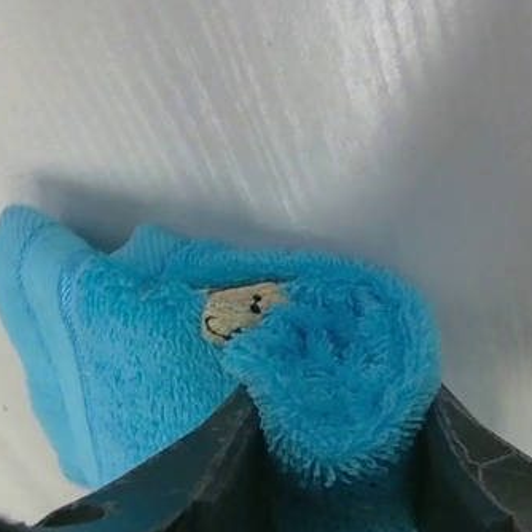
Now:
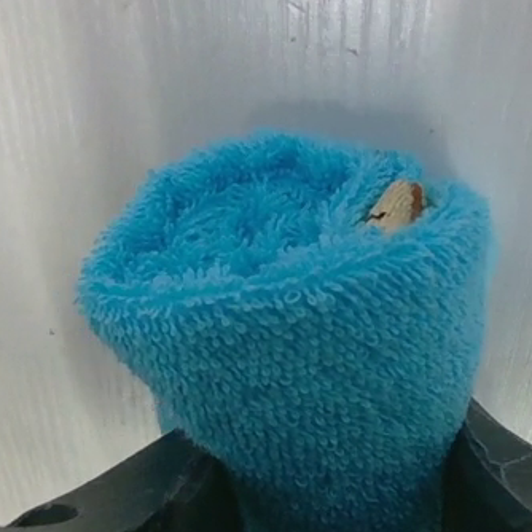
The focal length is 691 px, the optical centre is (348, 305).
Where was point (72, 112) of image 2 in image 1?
out of view
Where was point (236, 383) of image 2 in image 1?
moved
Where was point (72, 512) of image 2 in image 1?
on the gripper
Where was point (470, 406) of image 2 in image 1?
on the gripper
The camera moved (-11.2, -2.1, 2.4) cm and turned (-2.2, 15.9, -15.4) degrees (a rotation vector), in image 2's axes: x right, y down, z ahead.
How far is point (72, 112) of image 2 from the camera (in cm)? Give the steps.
Match in image 1: out of view, so can't triangulate
Estimated depth ~ 14.0 cm
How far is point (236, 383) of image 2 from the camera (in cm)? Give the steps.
Match in image 1: it moved, so can't triangulate
Estimated depth ~ 9.5 cm
